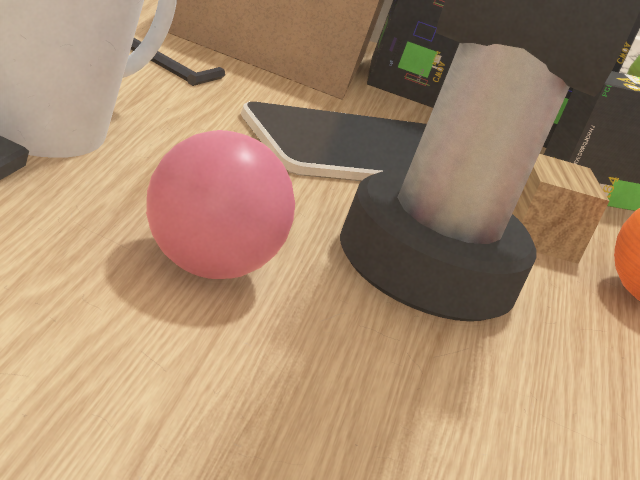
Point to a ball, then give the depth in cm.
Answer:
(220, 204), 53.4 cm

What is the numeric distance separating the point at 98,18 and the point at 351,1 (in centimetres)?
24.7

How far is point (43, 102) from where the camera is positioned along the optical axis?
0.608 m

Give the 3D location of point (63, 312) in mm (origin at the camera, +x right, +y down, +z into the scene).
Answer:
(-104, 29, 513)

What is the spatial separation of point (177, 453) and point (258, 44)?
1.384 feet

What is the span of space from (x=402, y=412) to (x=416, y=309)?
92mm

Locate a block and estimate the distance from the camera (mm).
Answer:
(561,207), 709 mm

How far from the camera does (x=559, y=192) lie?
27.71 inches

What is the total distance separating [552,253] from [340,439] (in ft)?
0.872

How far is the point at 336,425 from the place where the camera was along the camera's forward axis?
507 mm

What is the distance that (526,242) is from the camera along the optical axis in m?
0.639

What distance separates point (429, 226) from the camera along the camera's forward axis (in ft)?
2.017

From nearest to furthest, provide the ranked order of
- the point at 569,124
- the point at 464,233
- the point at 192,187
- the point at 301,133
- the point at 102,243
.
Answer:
the point at 192,187
the point at 102,243
the point at 464,233
the point at 301,133
the point at 569,124

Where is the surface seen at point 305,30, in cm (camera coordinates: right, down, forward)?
(-0.9, -13.6, 81.7)

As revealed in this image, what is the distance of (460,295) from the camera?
0.606 meters

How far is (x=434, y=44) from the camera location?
33.80 inches

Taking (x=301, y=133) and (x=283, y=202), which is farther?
(x=301, y=133)

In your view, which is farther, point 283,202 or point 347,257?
point 347,257

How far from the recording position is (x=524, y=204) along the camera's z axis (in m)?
0.715
